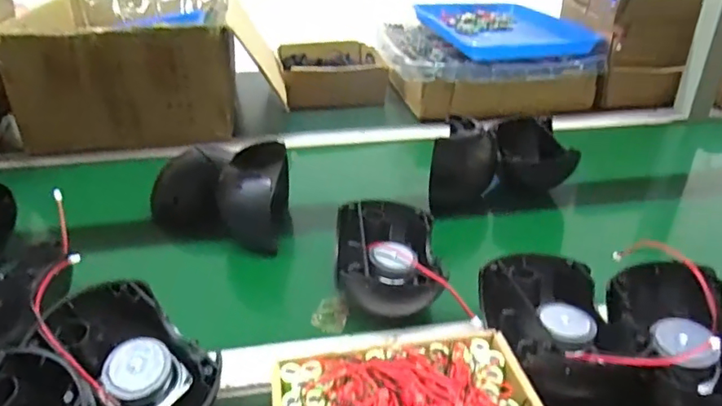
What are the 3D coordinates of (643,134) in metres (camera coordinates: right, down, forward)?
(0.482, -0.116, 0.912)

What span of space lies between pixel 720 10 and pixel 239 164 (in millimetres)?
746

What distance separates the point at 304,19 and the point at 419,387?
1401 millimetres

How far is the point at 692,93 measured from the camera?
87.4 centimetres

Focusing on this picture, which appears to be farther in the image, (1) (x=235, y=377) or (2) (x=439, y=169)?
(2) (x=439, y=169)

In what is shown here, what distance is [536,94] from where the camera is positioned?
0.881m

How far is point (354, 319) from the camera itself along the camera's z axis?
47.9 centimetres

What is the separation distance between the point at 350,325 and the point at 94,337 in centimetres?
20.6

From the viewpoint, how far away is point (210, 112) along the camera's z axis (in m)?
0.805

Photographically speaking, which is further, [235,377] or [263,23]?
[263,23]

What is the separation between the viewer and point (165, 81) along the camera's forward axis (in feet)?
2.472

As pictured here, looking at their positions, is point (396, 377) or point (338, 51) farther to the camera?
point (338, 51)

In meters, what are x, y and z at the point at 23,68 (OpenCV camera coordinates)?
(-0.446, -0.178, 0.707)

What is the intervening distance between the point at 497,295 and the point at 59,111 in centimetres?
66.8

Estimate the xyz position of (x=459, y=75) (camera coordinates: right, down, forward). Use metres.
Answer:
(0.154, -0.200, 0.838)

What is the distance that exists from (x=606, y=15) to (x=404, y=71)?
0.345 metres

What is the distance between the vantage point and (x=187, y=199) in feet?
1.962

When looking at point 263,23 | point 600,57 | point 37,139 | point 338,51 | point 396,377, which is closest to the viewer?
point 396,377

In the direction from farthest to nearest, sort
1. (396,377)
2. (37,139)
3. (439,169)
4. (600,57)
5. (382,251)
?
(600,57) → (37,139) → (439,169) → (382,251) → (396,377)

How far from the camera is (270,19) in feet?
4.994

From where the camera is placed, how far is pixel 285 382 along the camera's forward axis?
354mm

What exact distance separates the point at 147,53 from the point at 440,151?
422 mm

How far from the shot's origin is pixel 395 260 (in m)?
0.463
